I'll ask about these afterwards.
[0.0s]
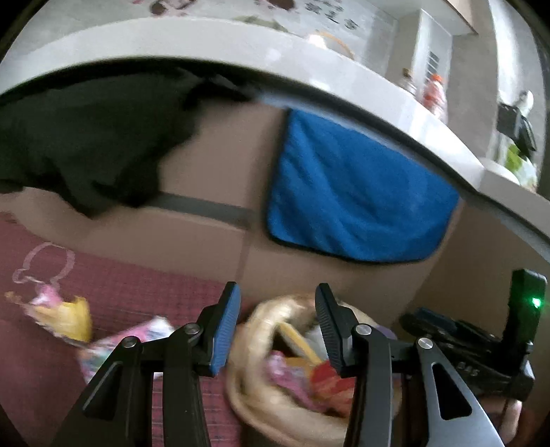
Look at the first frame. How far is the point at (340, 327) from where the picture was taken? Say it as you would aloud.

three inches

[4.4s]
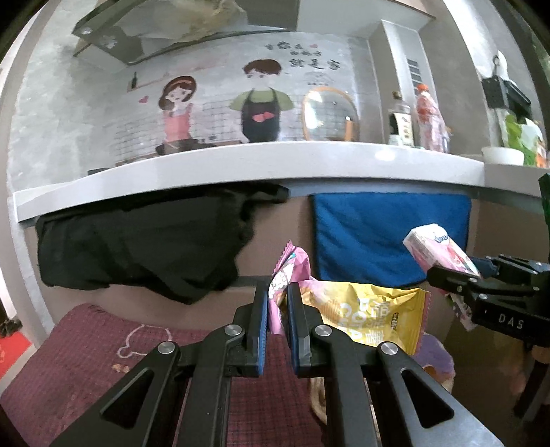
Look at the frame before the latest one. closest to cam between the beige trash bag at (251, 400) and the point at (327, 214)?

the beige trash bag at (251, 400)

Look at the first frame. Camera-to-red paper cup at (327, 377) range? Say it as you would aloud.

seven inches

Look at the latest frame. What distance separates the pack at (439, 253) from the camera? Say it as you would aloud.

six inches

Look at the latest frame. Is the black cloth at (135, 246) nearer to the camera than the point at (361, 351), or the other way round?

the point at (361, 351)

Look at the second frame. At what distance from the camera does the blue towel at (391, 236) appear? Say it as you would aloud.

thirteen inches

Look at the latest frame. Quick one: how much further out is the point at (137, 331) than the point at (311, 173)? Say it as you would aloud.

two inches

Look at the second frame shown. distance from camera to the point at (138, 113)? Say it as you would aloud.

thirty-two inches

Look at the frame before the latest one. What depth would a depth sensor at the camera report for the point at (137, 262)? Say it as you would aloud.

eleven inches

